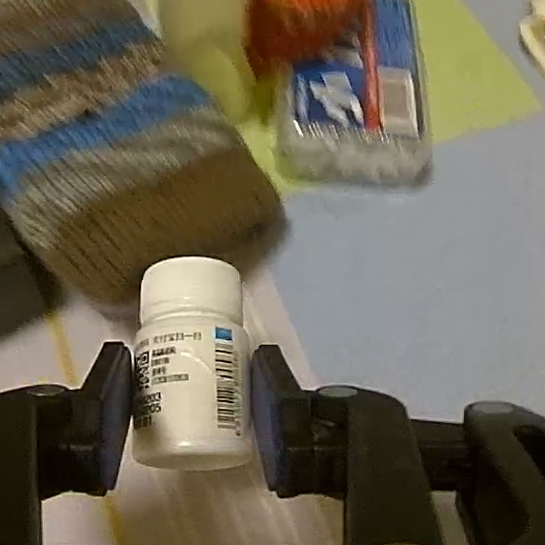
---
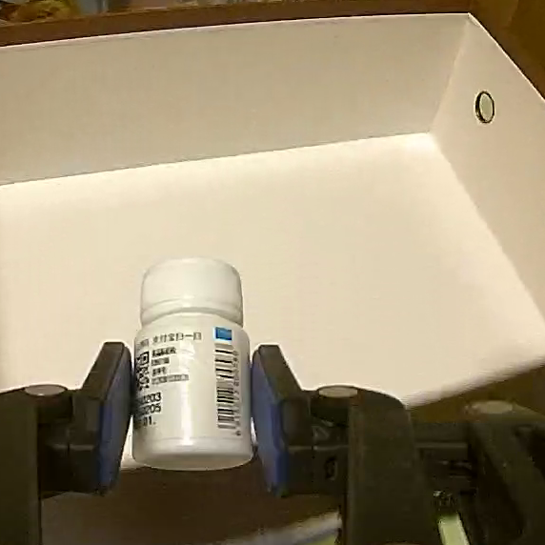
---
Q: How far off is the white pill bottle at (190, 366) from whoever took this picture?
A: Somewhere near 13.3 centimetres.
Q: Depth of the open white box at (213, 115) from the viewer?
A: 43.7 centimetres or so.
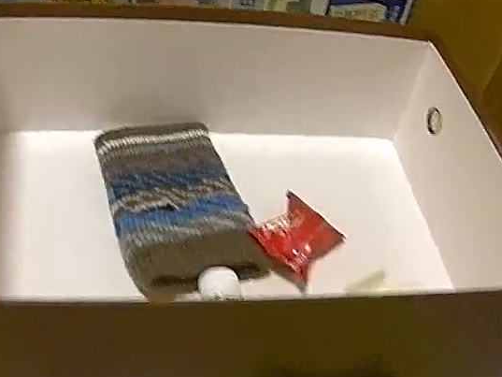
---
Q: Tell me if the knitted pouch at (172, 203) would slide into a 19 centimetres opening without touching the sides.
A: Yes
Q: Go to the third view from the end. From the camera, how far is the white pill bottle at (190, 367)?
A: Close to 13.6 centimetres.
